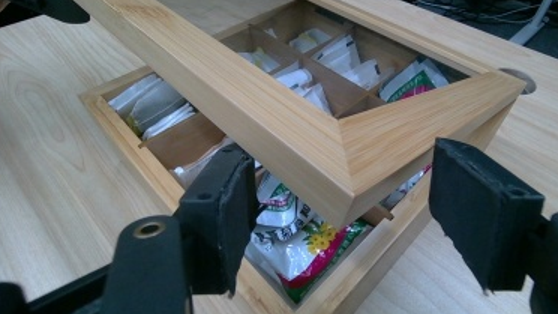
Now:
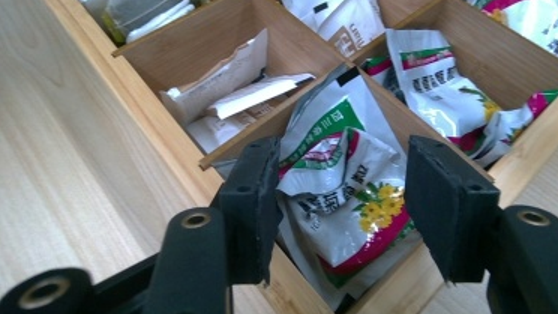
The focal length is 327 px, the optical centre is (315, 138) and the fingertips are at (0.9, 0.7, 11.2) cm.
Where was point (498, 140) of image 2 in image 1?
[398, 190]
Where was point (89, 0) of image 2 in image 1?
[120, 109]
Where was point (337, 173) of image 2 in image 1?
[291, 213]
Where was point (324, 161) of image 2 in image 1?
[282, 206]
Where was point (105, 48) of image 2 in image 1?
[134, 142]
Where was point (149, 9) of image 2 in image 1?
[159, 112]
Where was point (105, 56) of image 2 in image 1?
[134, 147]
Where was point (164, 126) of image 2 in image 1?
[175, 193]
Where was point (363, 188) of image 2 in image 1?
[308, 222]
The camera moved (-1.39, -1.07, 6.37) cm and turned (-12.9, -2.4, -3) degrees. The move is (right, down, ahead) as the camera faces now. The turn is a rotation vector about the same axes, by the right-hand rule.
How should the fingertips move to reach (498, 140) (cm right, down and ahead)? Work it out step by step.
Match in image 1: (398, 190)
Lens distortion: small
Without the rotation = (398, 190) rotated by (12.9, 2.4, 3) degrees = (411, 121)
Shift in x = 411 - 498 = -87 px
Pixels from centre = 411 - 315 = 96 px
Depth = (focal length · move right - pixels from centre · move ahead) / shift = (327 · (-1.39) - 96 · 6.37) / (-87) = (-454.53 - 611.52) / (-87) = -1066.05 / (-87) = 12.3 cm
Right of the camera = (x - centre x) · depth / focal length = (498 - 315) · 12.3 / 327 = 6.9 cm
Down from the camera = (y - centre y) · depth / focal length = (140 - 138) · 12.3 / 327 = 0.1 cm
Offset = (right, down, depth) - fingertips = (6.9, 0.1, 12.3) - (0.9, 0.7, 11.2) = (6.0, -0.6, 1.1) cm
Between the fingers? no
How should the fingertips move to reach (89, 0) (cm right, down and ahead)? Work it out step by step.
Match in image 1: (120, 109)
Lens distortion: small
Without the rotation = (120, 109) rotated by (12.9, 2.4, 3) degrees = (133, 23)
Shift in x = 133 - 89 = 44 px
Pixels from centre = 133 - 315 = -182 px
Depth = (focal length · move right - pixels from centre · move ahead) / shift = (327 · (-1.39) - (-182) · 6.37) / 44 = (-454.53 - (-1159.34)) / 44 = 704.81 / 44 = 16.0 cm
Right of the camera = (x - centre x) · depth / focal length = (89 - 315) · 16.0 / 327 = -11.1 cm
Down from the camera = (y - centre y) · depth / focal length = (0 - 138) · 16.0 / 327 = -6.8 cm
Offset = (right, down, depth) - fingertips = (-11.1, -6.8, 16.0) - (0.9, 0.7, 11.2) = (-12.0, -7.5, 4.8) cm
Between the fingers? no
